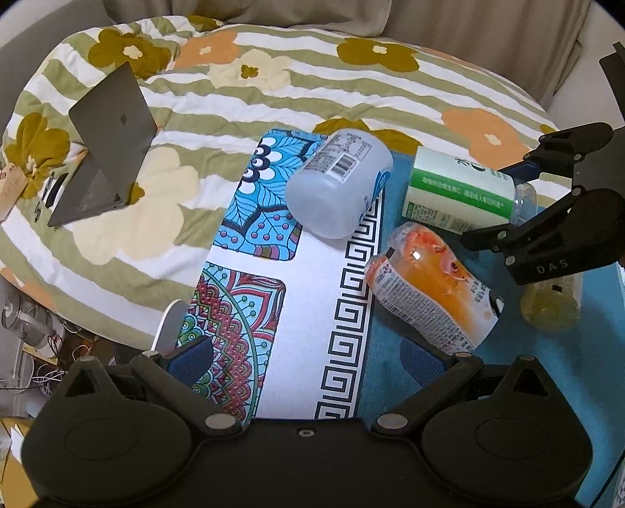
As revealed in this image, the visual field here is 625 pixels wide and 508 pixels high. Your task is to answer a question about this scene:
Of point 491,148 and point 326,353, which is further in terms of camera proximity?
point 491,148

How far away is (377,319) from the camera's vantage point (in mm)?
206

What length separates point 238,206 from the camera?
9.37 inches

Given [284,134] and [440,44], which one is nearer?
[284,134]

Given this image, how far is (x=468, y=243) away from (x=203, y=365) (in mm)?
198

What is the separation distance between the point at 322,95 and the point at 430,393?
0.74 metres

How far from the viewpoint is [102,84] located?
0.34m

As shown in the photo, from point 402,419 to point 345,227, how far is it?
157 mm

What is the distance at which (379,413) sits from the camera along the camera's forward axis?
0.18 meters

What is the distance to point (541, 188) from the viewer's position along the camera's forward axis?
533 millimetres

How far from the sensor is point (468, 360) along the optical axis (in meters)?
0.09

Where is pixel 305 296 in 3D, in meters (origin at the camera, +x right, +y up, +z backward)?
(-0.001, -0.018, -0.211)

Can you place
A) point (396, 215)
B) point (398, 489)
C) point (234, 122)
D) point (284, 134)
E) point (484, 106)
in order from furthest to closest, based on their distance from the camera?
1. point (484, 106)
2. point (234, 122)
3. point (284, 134)
4. point (396, 215)
5. point (398, 489)

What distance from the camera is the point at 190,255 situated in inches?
17.42

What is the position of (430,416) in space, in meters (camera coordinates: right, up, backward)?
(0.031, -0.037, -0.063)

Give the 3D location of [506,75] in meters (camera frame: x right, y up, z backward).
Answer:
(0.952, 0.935, -0.900)

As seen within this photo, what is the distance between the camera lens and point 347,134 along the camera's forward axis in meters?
0.21

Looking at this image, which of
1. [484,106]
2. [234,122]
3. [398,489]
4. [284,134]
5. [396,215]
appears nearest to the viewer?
[398,489]

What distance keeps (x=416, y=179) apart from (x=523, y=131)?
2.720 ft

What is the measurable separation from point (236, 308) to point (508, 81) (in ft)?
4.62

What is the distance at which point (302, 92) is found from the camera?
647 millimetres

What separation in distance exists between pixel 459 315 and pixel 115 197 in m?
0.56

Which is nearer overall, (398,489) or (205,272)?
(398,489)
